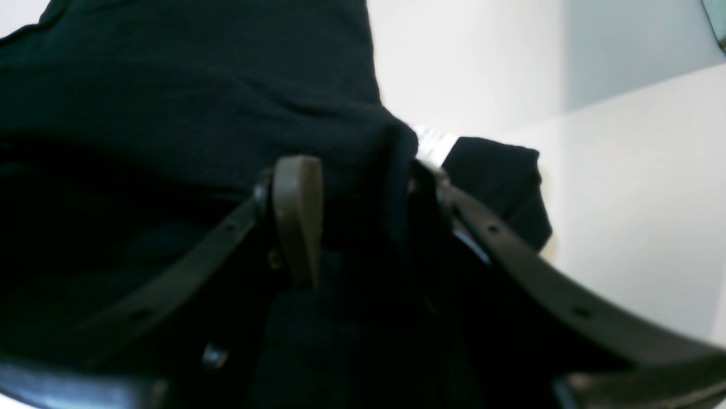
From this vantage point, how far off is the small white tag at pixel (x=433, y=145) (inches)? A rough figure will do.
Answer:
Around 6 in.
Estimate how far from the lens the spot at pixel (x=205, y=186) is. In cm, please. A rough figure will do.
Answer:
It's 13 cm away.
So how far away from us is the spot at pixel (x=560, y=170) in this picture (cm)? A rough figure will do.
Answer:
17 cm from the camera.
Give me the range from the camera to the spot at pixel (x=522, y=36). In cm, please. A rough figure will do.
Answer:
About 19 cm from the camera.
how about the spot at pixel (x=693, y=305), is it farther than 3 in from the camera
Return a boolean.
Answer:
True
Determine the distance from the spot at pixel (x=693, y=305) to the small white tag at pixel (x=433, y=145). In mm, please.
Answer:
Around 153 mm.
